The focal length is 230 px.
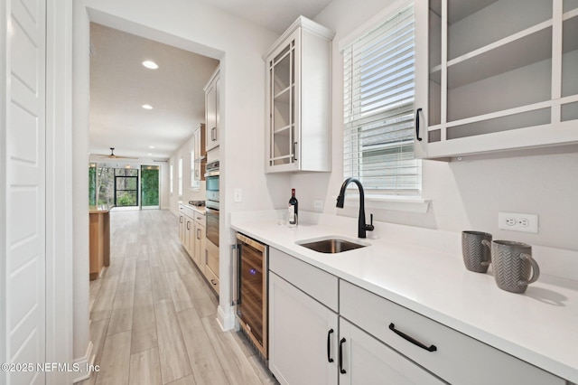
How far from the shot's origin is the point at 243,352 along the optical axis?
5.79 ft

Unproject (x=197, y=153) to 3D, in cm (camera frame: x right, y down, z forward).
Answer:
(-184, -79, 469)

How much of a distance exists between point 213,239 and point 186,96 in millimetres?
2580

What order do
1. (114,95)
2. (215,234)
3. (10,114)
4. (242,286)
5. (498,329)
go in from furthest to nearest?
1. (114,95)
2. (215,234)
3. (242,286)
4. (10,114)
5. (498,329)

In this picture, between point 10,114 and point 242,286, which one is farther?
point 242,286

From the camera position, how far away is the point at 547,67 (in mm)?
834

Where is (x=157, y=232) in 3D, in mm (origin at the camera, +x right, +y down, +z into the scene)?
(-3465, 1060, 6176)

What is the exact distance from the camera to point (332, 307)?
1005 mm

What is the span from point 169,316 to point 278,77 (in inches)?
97.5

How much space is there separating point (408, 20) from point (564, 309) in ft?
5.10

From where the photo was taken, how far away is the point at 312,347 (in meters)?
1.12

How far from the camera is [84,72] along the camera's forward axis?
1554 mm

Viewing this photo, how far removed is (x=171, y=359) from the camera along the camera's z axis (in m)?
1.69

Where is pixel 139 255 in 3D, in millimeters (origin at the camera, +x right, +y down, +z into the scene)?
(-2690, 1130, 4215)

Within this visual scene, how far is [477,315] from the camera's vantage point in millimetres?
622

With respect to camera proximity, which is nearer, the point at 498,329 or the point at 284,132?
the point at 498,329

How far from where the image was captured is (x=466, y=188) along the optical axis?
116 cm

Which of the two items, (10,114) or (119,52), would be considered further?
(119,52)

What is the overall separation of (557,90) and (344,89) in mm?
1277

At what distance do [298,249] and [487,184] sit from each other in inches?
37.2

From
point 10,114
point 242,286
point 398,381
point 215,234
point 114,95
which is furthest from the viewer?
point 114,95

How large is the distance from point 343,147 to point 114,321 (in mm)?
2591

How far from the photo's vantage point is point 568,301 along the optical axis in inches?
28.2
